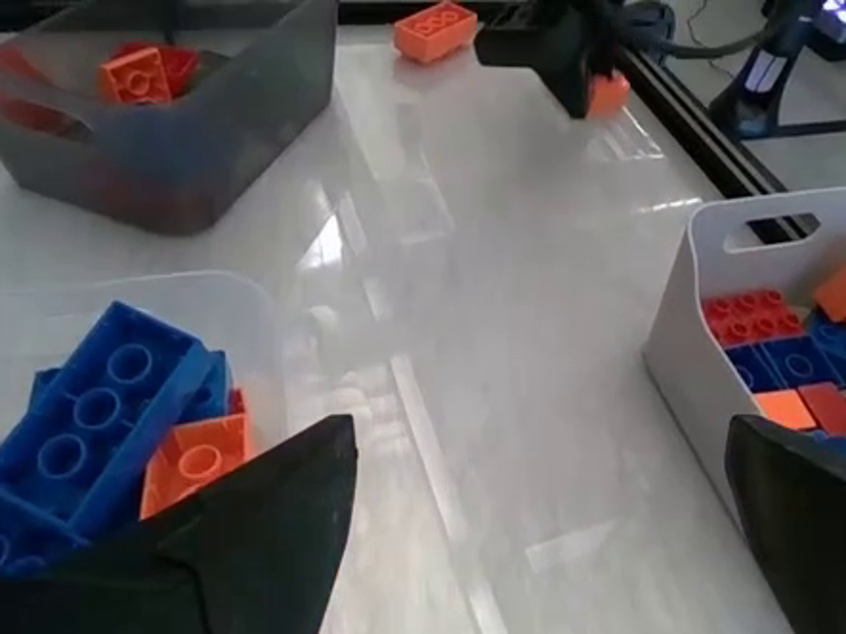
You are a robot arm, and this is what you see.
Question: Which of the blue block at pixel (67, 461) or the red block at pixel (831, 411) would a ball rolled straight from the camera at constant speed hit first, if aimed at each in turn?
(a) the red block (b) the blue block
Answer: b

Question: In the camera image, which way does the gripper travel when it goes straight from the red block at pixel (831, 411) over to the blue block at pixel (67, 461): left or right?
(a) right (b) left
Answer: b

Question: Suppose a light puff of air blows the blue block at pixel (67, 461) slightly toward the camera's left. Do the blue block at pixel (67, 461) and the red block at pixel (831, 411) end up further apart or closer together?
(a) closer together (b) further apart
Answer: b

Question: If someone denied that the blue block at pixel (67, 461) is nearer the camera than the red block at pixel (831, 411), would they be wrong or right?
(a) right (b) wrong
Answer: b

